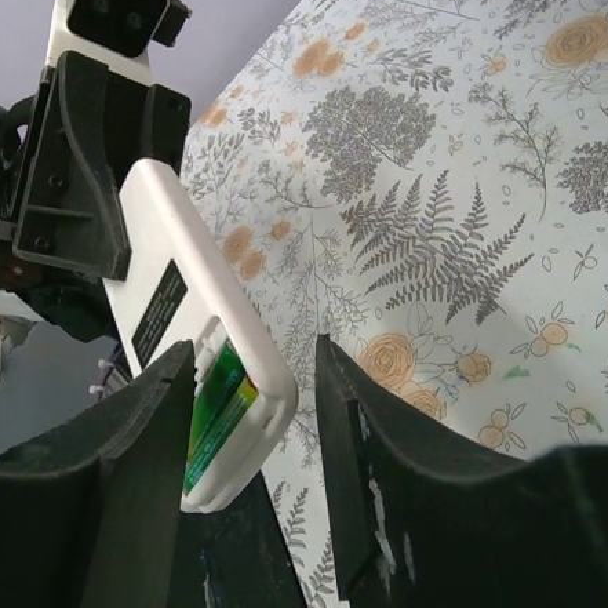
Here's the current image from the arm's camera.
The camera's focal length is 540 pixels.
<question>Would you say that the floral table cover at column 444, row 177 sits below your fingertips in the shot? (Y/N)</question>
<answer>N</answer>
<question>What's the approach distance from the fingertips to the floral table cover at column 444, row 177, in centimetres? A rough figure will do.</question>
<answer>~21 centimetres</answer>
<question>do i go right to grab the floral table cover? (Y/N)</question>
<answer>Y</answer>
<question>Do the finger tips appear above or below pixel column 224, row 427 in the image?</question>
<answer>above</answer>
